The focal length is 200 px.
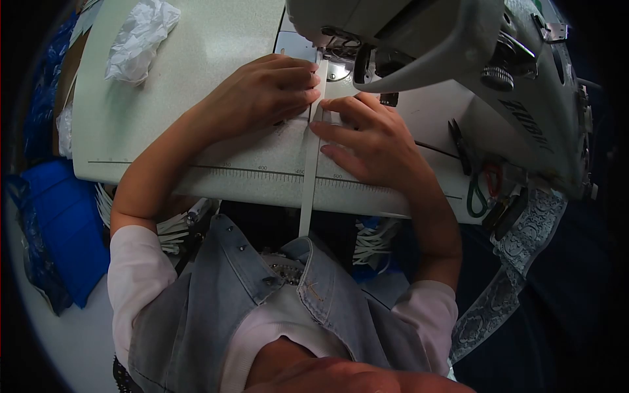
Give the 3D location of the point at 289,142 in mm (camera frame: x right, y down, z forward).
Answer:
(-30, -70, 247)

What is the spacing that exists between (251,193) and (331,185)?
11.1cm

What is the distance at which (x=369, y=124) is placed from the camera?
0.615 ft

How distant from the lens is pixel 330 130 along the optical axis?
206 mm

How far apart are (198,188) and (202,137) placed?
111 millimetres

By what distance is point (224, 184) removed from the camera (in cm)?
26.1

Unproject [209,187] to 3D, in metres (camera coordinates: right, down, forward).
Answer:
(-0.148, -0.014, 0.260)

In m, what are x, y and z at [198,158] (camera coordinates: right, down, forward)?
(-0.158, -0.053, 0.240)

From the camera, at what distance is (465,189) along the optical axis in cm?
29.2

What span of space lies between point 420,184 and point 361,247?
0.681 meters

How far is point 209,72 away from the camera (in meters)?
0.197

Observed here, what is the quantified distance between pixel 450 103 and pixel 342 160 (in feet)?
0.688

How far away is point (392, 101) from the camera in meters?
0.120

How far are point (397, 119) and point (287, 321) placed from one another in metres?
0.281

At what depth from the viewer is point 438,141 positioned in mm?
256

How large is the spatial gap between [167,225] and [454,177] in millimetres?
994

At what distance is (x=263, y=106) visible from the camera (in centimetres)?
16.0

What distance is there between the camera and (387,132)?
0.186 meters
